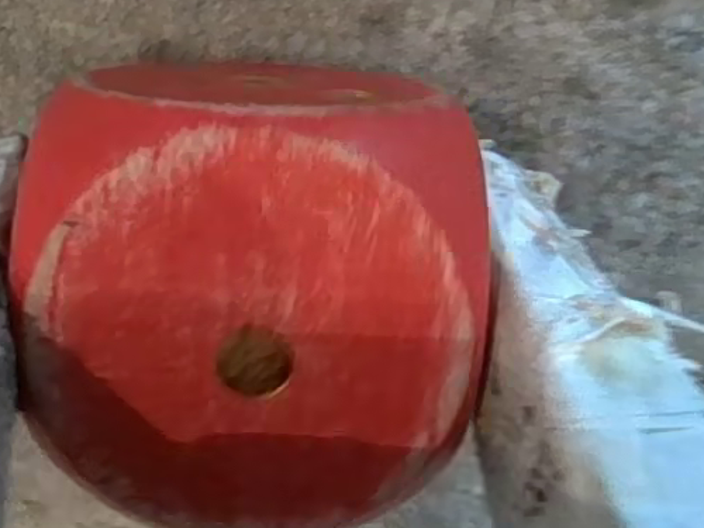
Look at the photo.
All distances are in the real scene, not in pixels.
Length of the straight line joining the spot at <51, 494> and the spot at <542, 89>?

approximately 4.4 inches

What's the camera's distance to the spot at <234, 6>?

approximately 5.5 inches

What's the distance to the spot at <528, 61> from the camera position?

approximately 5.7 inches

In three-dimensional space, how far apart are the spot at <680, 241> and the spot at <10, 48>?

approximately 4.4 inches

